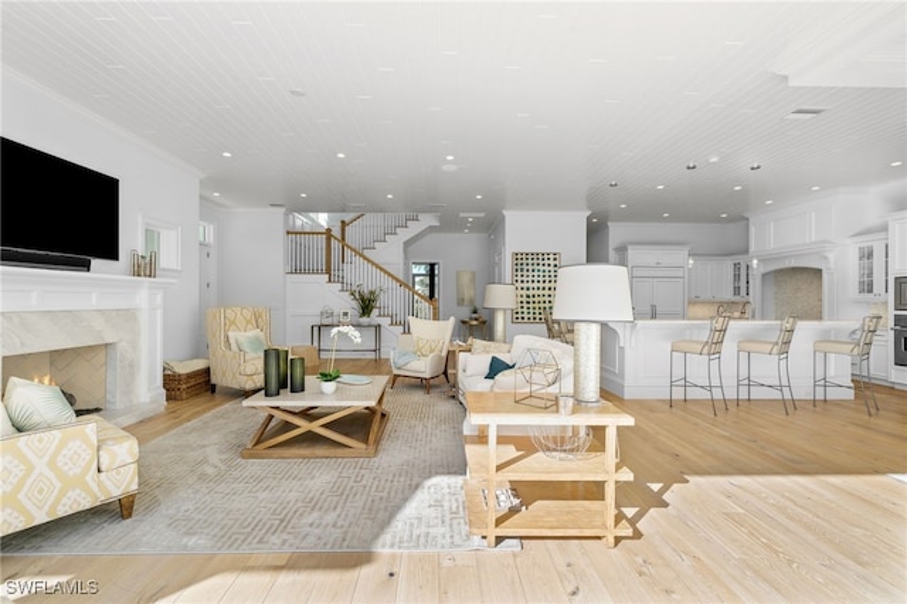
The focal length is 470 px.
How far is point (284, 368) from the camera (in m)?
4.211
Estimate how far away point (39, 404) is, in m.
2.475
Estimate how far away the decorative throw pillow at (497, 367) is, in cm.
449.2
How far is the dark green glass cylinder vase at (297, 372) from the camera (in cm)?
412.5
